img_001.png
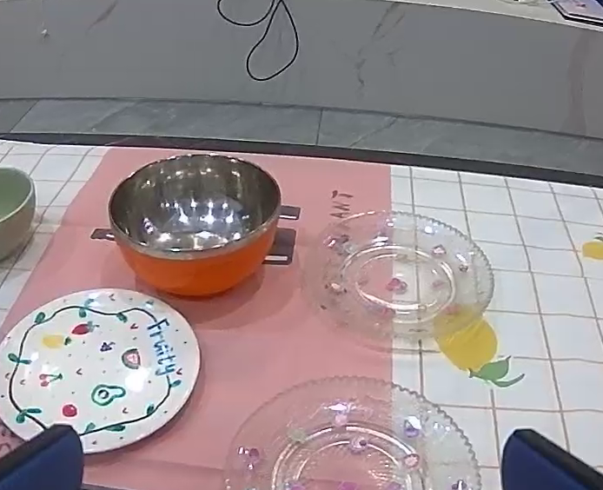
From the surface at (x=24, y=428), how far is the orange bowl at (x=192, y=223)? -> My estimate is 19.9 cm.
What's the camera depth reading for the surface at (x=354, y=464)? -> Depth: 36.7 cm.
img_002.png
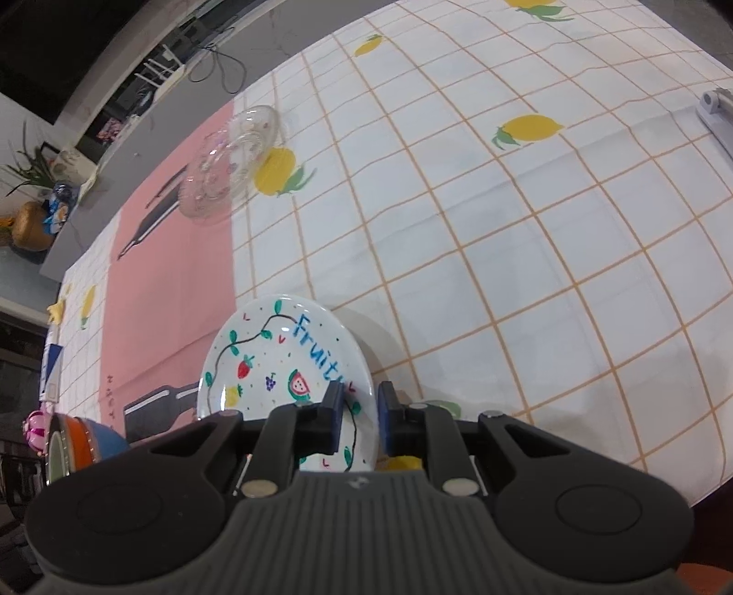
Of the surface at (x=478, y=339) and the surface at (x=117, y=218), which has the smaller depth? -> The surface at (x=478, y=339).
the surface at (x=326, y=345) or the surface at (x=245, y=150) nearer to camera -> The closer one is the surface at (x=326, y=345).
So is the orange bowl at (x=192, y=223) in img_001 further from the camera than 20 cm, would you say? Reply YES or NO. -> YES.
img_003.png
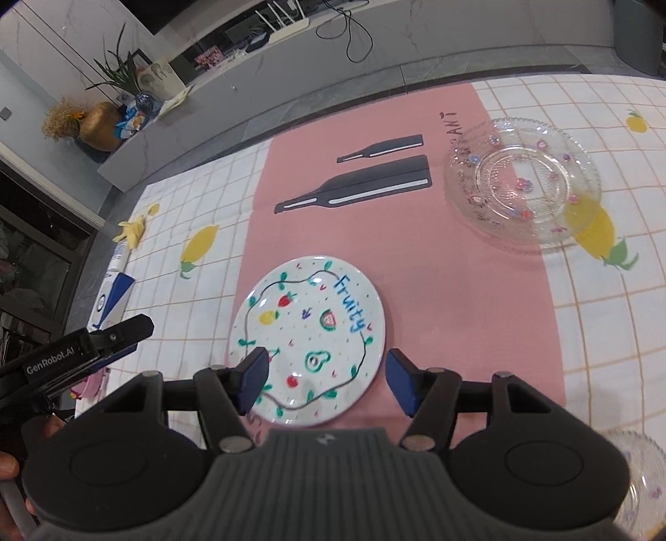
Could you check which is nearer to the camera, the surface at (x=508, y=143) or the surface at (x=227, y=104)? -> Pretty sure it's the surface at (x=508, y=143).
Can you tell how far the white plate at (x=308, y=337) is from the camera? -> 24.8 cm.
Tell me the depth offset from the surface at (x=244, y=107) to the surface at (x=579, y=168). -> Estimated -109.1 cm.
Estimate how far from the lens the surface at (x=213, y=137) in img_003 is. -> Approximately 145.3 cm.
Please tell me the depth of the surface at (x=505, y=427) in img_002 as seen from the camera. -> 8.0 cm, roughly.
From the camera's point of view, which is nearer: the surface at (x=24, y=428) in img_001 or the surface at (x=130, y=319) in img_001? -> That would be the surface at (x=24, y=428) in img_001.
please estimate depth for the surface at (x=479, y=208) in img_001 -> Roughly 58.3 cm.
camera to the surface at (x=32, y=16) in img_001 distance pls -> Close to 149.5 cm.
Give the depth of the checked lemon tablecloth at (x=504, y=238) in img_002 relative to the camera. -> 17.4 cm or so.
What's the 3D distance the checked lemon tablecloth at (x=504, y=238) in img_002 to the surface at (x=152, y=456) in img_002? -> Around 18.3 cm.
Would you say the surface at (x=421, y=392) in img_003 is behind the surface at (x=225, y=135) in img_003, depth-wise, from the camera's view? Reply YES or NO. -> NO.
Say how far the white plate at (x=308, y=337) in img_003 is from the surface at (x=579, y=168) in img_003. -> Looks like 28.6 cm.
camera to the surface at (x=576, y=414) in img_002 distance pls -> 13.2 cm, roughly.
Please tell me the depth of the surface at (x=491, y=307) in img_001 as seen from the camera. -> It's about 47.8 cm away.
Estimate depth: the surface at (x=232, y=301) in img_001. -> Depth: 47.4 cm.
